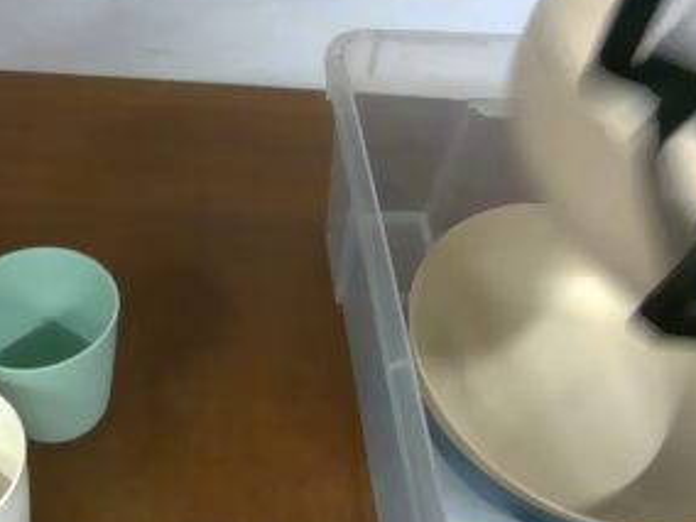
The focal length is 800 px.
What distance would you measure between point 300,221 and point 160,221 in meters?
0.095

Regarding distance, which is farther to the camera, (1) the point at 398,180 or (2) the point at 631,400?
(1) the point at 398,180

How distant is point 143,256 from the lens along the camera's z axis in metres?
0.505

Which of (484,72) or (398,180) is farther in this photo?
(398,180)

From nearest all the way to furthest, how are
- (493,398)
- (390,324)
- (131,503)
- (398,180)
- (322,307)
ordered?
(390,324)
(131,503)
(493,398)
(322,307)
(398,180)

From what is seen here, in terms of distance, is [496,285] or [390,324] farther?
[496,285]

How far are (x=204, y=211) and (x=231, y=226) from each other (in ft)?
0.074

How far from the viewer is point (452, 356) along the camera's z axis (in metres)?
0.472

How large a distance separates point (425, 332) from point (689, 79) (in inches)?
10.12

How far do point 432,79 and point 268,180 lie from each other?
0.472 ft

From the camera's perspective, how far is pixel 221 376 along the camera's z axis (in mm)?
452

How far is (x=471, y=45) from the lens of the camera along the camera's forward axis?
0.478 meters

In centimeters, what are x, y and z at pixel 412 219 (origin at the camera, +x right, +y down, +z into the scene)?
(4.3, -2.8, 56.2)

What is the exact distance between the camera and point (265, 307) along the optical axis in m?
0.492

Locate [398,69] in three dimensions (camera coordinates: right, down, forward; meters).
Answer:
(0.027, -0.110, 0.480)

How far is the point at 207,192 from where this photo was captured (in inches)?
21.83

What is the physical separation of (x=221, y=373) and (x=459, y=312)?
14.7 centimetres

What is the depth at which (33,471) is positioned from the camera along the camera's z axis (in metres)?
0.391

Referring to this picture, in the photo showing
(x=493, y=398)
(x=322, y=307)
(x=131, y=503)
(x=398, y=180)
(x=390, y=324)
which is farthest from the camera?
(x=398, y=180)

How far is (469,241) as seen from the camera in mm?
494

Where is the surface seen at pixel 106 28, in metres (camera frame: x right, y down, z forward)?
(-0.184, -0.176, 0.602)

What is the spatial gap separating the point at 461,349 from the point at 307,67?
0.281 metres

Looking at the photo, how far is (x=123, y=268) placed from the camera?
1.623ft
